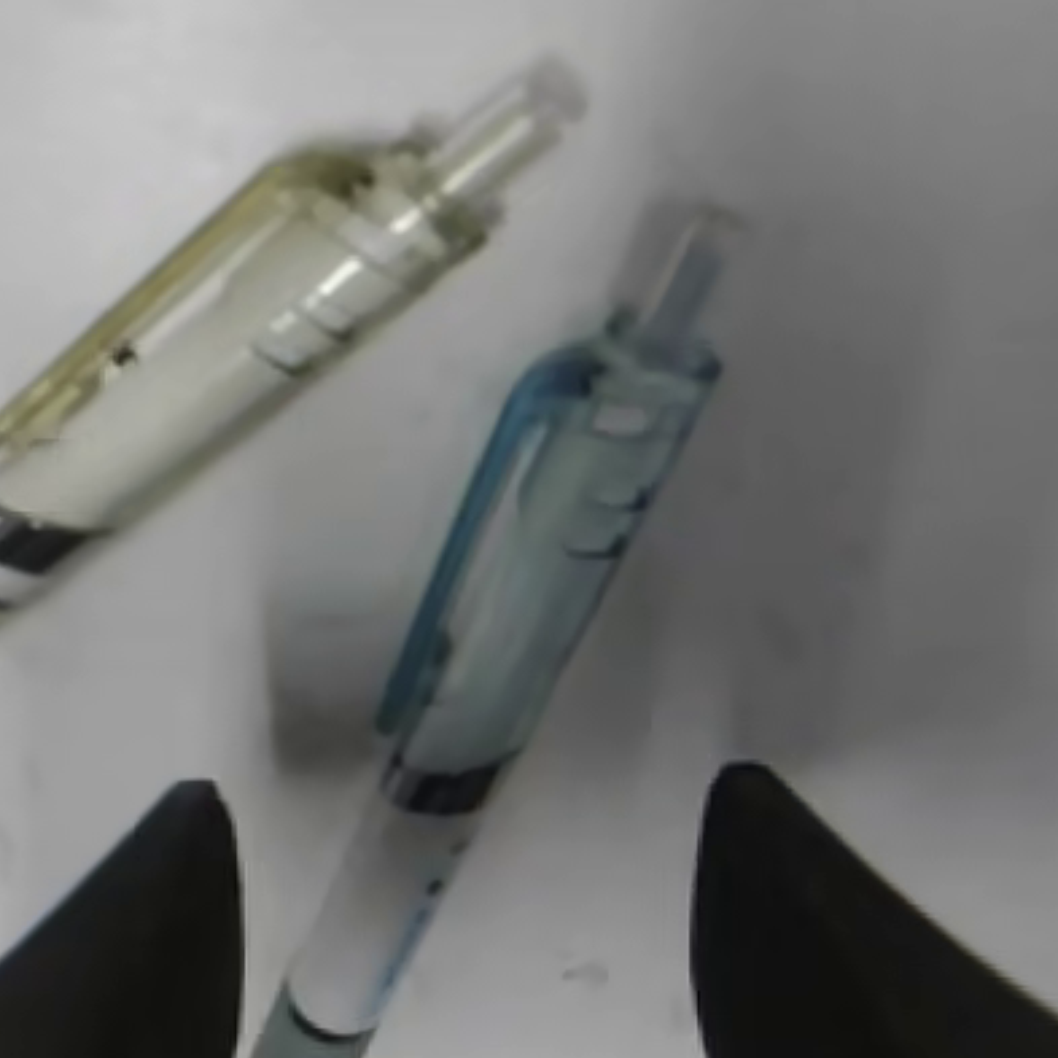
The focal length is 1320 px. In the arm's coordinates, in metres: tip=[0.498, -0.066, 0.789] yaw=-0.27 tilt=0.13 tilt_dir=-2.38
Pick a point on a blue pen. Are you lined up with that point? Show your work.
Blue pen: at (507, 650)
Going straight down, the gripper lands at: (476, 813)
Offset right in the image ≈ 0.003 m
Offset up in the image ≈ 0.016 m
Image right, in the arm's axes = (cos(yaw), sin(yaw)) = (cos(-0.27), sin(-0.27)) = (0.964, -0.267)
Image up, in the arm's axes = (-sin(yaw), cos(yaw)) = (0.267, 0.964)
Move = offset right × image right + offset up × image up = 0.003 × (0.964, -0.267) + 0.016 × (0.267, 0.964) = (0.007, 0.015) m
Goal = tip + move = (0.498, -0.066) + (0.007, 0.015) = (0.505, -0.051) m
Length of the move = √(0.007² + 0.015²) = 0.017 m
Lined up (within 0.02 m)? 0.017 < 0.02, so yes
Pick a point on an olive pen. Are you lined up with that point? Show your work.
Olive pen: at (133, 405)
Going straight down, the gripper lands at: (476, 813)
Offset right in the image ≈ -0.030 m
Offset up in the image ≈ 0.040 m
Image right, in the arm's axes = (cos(yaw), sin(yaw)) = (cos(-0.27), sin(-0.27)) = (0.964, -0.267)
Image up, in the arm's axes = (-sin(yaw), cos(yaw)) = (0.267, 0.964)
Move = offset right × image right + offset up × image up = -0.030 × (0.964, -0.267) + 0.040 × (0.267, 0.964) = (-0.018, 0.047) m
Goal = tip + move = (0.498, -0.066) + (-0.018, 0.047) = (0.480, -0.019) m
Length of the move = √((-0.018)² + 0.047²) = 0.050 m
Lined up (within 0.02 m)? 0.050 ≥ 0.02, so no
